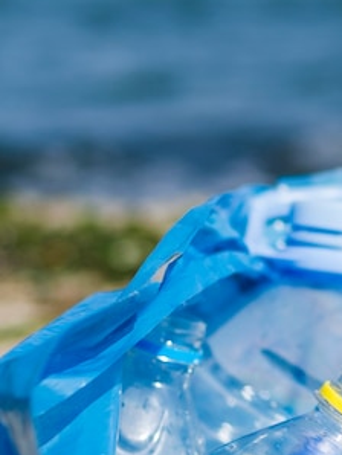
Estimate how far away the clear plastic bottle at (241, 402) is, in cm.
70.7
